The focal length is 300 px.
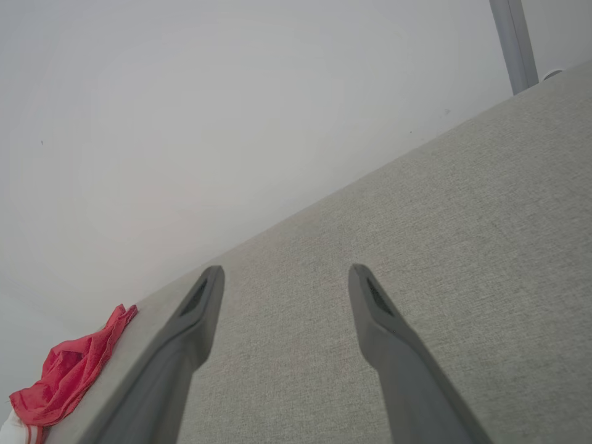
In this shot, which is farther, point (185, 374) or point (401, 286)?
point (401, 286)

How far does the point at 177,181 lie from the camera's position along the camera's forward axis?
0.629m

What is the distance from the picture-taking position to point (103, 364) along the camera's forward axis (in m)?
0.464

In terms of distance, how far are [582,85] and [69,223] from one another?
0.915 meters

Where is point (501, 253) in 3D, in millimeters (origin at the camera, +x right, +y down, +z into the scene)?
(149, 23, 229)

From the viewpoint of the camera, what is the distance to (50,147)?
23.03 inches

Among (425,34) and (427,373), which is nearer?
(427,373)

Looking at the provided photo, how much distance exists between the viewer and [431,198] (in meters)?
0.315

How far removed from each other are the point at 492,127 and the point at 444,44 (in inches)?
9.24

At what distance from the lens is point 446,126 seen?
1.872 ft

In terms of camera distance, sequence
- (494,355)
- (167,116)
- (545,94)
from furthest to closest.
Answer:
(167,116) > (545,94) > (494,355)

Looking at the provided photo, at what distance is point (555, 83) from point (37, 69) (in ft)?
2.576

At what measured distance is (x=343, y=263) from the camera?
314 millimetres

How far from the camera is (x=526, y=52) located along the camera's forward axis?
0.555 metres

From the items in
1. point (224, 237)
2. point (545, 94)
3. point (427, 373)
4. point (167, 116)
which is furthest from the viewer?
point (224, 237)

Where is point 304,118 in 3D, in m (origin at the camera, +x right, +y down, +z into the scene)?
(0.015, -0.190, 0.566)

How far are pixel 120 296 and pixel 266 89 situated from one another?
665 millimetres

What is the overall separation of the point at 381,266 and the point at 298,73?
0.388 m

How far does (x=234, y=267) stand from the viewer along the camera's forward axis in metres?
0.447

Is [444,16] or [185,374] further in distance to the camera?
[444,16]

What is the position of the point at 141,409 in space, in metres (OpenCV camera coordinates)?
(-0.032, 0.039, 0.061)

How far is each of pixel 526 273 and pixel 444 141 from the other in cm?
23.1

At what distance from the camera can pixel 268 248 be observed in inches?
16.90
